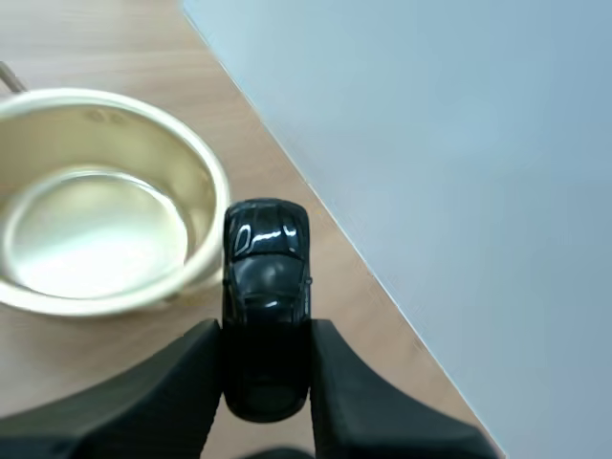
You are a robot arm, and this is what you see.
check: width of the small black toy car @ [266, 306] < 0.6 inches? no
What's the distance from my viewpoint to the small black toy car @ [266, 306], in inches? 4.1 inches
Depth to the pot @ [97, 196], please. (in inches) 11.3 inches
Actual length of the small black toy car @ [266, 306], please. (in inches) 2.6 inches
